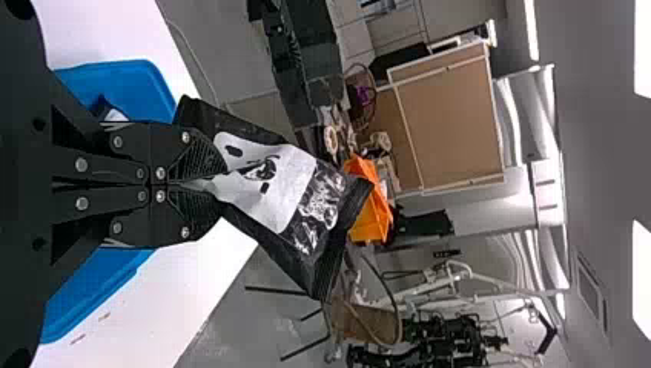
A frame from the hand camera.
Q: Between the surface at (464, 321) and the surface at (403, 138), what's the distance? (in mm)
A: approximately 1961 millimetres
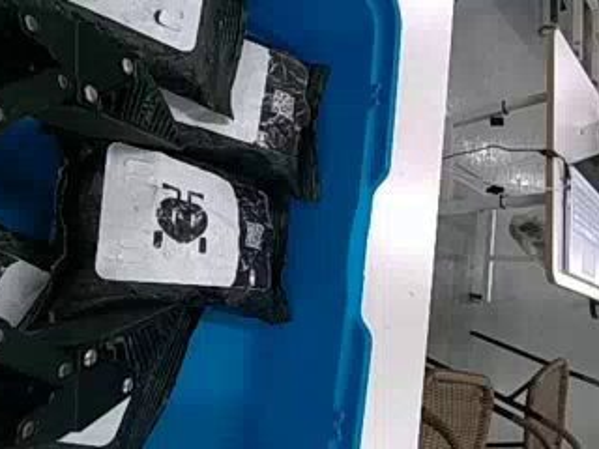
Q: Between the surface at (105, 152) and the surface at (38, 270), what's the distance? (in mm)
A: approximately 52 millimetres
